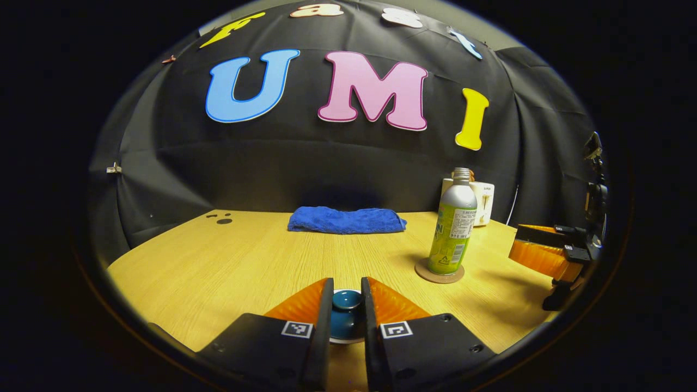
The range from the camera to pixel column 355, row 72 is 46.5 cm.
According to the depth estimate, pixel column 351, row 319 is 10.2 cm from the camera.
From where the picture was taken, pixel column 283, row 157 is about 54.9 cm away.
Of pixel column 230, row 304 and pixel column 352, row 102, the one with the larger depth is pixel column 352, row 102.
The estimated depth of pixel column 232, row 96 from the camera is 40.2 cm.
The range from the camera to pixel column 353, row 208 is 65.6 cm.
